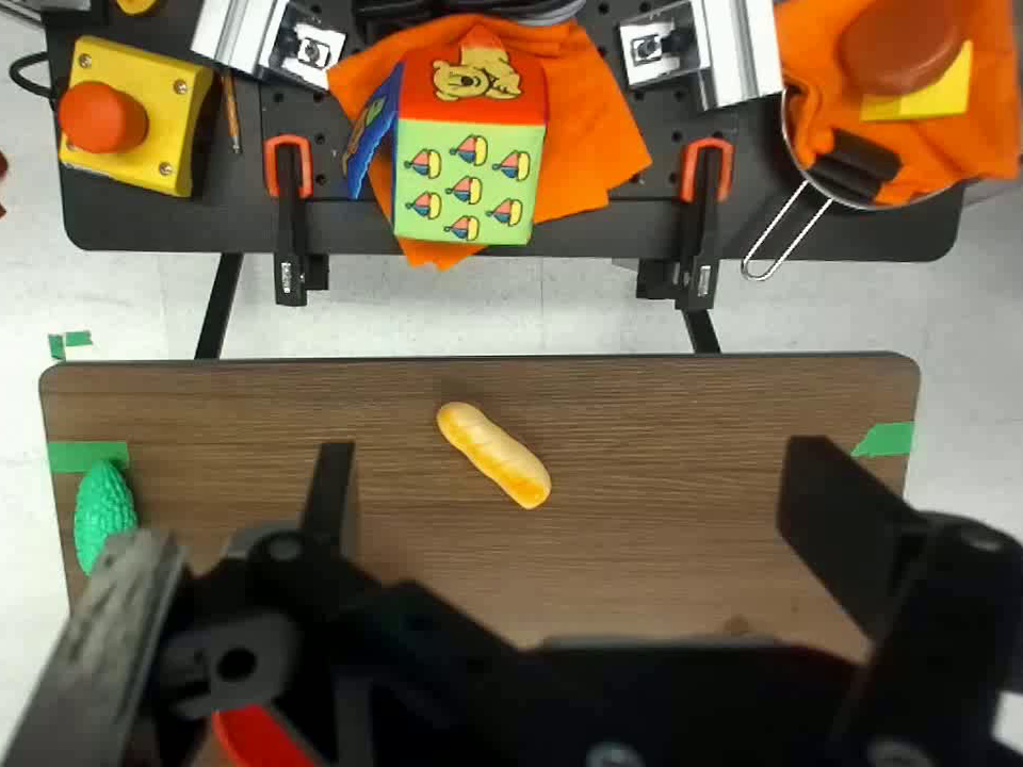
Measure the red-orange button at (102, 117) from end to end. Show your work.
True size ≈ 3.9 cm
Endpoints: (102, 82), (102, 152)
Apparent size = 152 − 82 = 70 px
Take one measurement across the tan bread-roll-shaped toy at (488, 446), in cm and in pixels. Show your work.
True size ≈ 10.0 cm
Endpoints: (441, 405), (548, 499)
Apparent size = √((548 − 441)² + (499 − 405)²) = 142 px
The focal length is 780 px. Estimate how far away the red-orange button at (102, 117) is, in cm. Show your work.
Depth = focal length × true size / apparent size = 780 × 3.9 / 70 = 43.5 cm
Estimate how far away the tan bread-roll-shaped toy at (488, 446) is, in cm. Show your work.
Depth = focal length × true size / apparent size = 780 × 10.0 / 142 = 54.9 cm
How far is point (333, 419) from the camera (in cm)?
56.6
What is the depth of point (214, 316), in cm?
100.5
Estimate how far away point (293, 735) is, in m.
0.11
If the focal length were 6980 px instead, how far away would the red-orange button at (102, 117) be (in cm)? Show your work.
Depth = focal length × true size / apparent size = 6980 × 3.9 / 70 = 388.9 cm
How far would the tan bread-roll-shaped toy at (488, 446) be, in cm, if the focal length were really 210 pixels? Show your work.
Depth = focal length × true size / apparent size = 210 × 10.0 / 142 = 14.8 cm
